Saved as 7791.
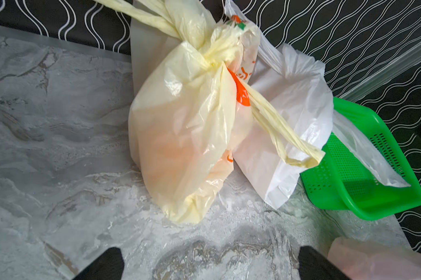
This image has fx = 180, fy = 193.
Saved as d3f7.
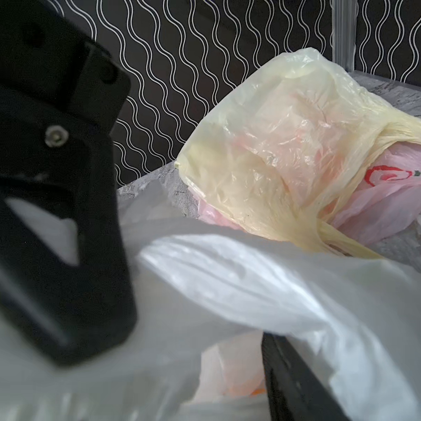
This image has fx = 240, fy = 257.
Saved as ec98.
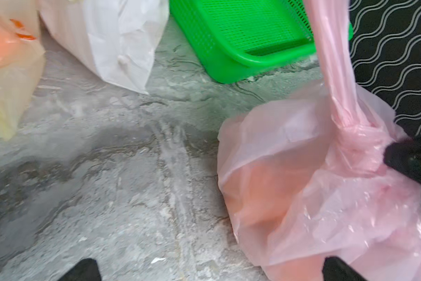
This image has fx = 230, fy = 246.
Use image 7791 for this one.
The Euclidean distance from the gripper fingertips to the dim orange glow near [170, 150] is 11.0 cm.
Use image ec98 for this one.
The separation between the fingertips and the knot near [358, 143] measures 14.3 cm.
